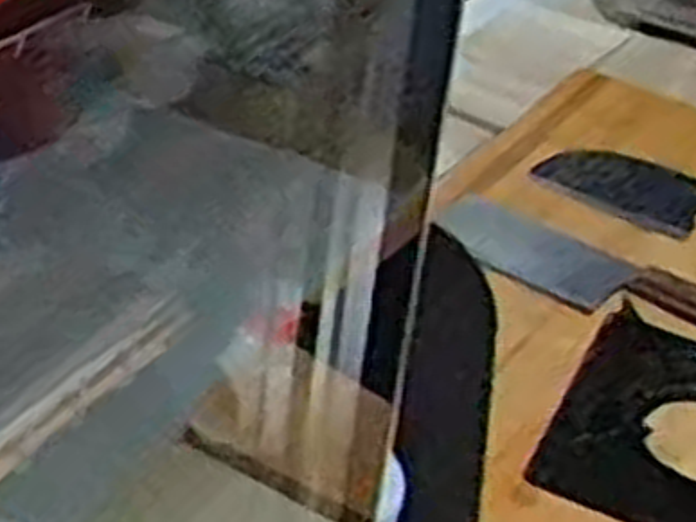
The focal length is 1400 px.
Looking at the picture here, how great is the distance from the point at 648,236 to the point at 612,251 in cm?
4.8

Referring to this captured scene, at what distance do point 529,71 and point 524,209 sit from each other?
372mm

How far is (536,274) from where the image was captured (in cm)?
120.7

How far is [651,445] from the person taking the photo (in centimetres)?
99.8

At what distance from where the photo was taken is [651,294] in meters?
1.160

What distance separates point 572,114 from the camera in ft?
4.325

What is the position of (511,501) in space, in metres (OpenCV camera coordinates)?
(0.104, 0.153, 0.924)

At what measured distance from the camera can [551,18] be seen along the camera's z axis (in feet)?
5.036

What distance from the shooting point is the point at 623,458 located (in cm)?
97.7

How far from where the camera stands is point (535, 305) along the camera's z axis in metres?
1.107

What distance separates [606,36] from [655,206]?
34.6 centimetres

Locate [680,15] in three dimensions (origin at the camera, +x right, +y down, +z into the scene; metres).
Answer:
(0.366, -0.270, 1.549)

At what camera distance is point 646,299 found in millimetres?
1160

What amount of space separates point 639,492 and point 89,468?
14.56 inches

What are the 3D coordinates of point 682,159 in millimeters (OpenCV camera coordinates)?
(310, -95, 1319)

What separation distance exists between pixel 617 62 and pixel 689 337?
0.524 metres

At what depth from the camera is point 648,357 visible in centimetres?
106.4
